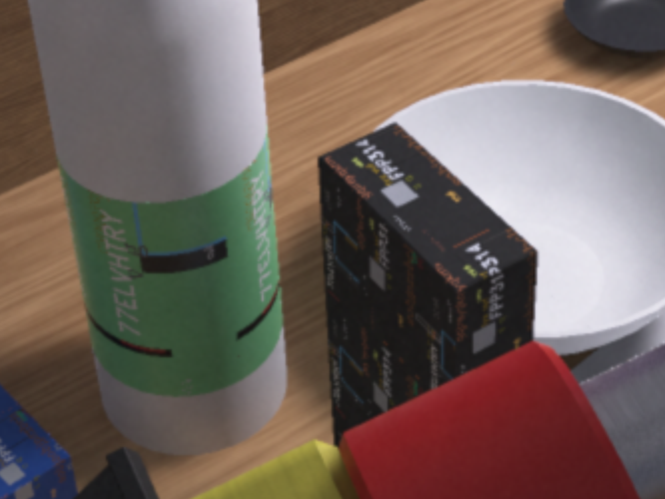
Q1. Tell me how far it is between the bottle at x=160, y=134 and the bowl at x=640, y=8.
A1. 0.44 m

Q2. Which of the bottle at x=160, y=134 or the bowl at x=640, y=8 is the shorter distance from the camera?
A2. the bottle

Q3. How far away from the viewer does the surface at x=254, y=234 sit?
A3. 0.73 m

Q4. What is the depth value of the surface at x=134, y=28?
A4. 0.64 m

